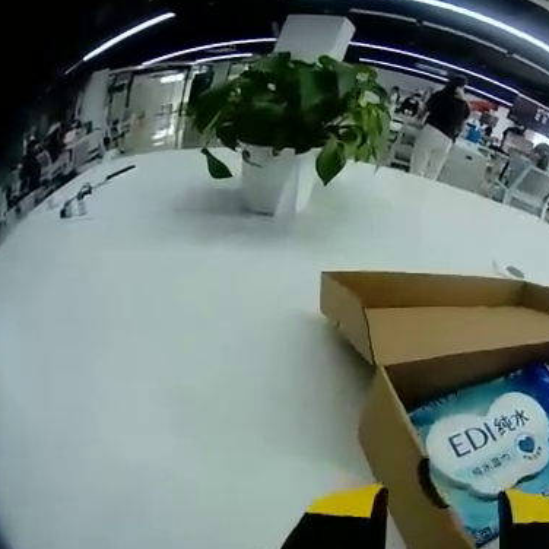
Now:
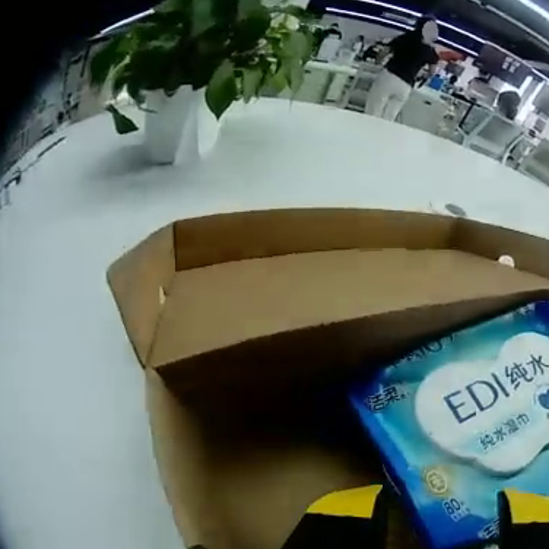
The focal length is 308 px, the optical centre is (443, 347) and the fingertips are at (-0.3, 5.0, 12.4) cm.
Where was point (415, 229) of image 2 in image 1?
[491, 291]
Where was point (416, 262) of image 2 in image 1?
[494, 315]
